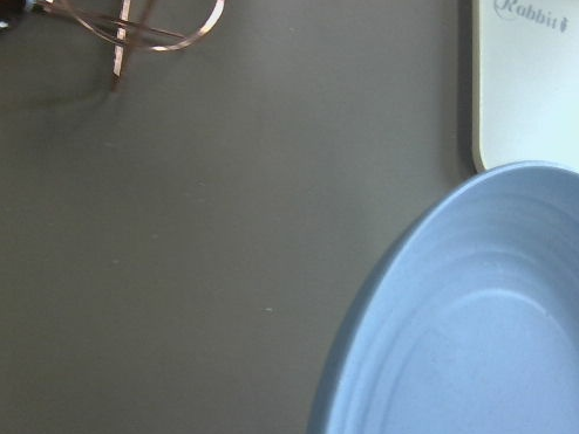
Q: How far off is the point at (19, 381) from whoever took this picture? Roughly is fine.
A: 26 cm from the camera.
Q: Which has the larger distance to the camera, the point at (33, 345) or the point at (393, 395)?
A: The point at (33, 345), I'd say.
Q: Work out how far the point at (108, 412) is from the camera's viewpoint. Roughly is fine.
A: That's 28 cm.
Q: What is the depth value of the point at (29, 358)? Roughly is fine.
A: 27 cm from the camera.
